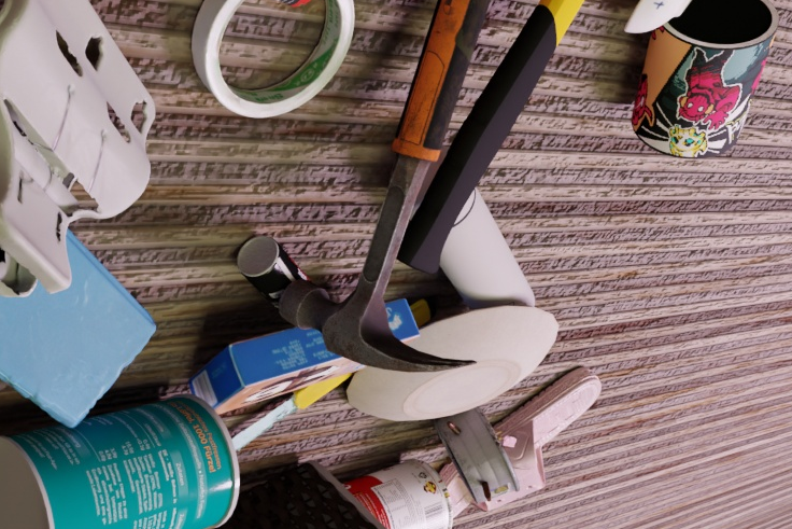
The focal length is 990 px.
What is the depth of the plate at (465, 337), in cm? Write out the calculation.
Opposite edges: (347, 400), (558, 330)
Actual size across the line of sight ≈ 18.9 cm
Size in the image = √((558 − 347)² + (400 − 330)²) = 222 px
Distance from the camera = focal length × actual size / size in the image = 990 × 18.9 / 222 = 84.3 cm
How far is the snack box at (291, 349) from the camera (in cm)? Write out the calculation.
Opposite edges: (189, 393), (416, 316)
Actual size across the line of sight ≈ 17.5 cm
Size in the image = √((416 − 189)² + (393 − 316)²) = 240 px
Distance from the camera = focal length × actual size / size in the image = 990 × 17.5 / 240 = 72.2 cm
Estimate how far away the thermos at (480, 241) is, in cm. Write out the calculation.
Opposite edges: (473, 188), (534, 305)
Actual size across the line of sight ≈ 10.1 cm
Size in the image = √((534 − 473)² + (305 − 188)²) = 132 px
Distance from the camera = focal length × actual size / size in the image = 990 × 10.1 / 132 = 75.8 cm
